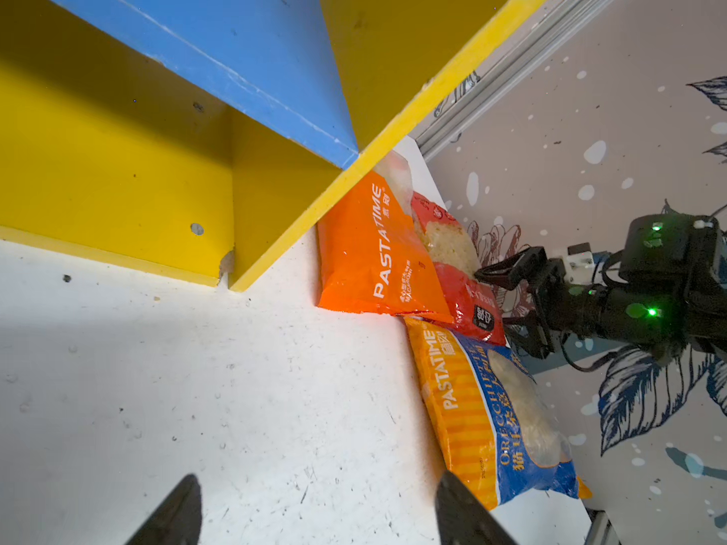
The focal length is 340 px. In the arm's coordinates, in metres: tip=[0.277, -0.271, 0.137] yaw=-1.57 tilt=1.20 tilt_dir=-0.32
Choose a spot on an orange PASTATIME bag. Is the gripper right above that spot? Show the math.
Orange PASTATIME bag: at (377, 266)
Spot straight below the gripper: (158, 519)
Gap right in the image ~ 0.151 m
Gap up in the image ~ 0.208 m
Image right, in the arm's axes = (cos(yaw), sin(yaw)) = (cos(-1.57), sin(-1.57)) = (0.001, -1.000)
Image up, in the arm's axes = (-sin(yaw), cos(yaw)) = (1.000, 0.001)
Move = gap right * image right + gap up * image up = 0.151 * (0.001, -1.000) + 0.208 * (1.000, 0.001) = (0.208, -0.151) m
New position = tip + move = (0.277, -0.271) + (0.208, -0.151) = (0.485, -0.422) m
Length of the move = sqrt(0.208**2 + (-0.151)**2) = 0.257 m
Lined up (within 0.02 m)? 0.257 >= 0.02, so no
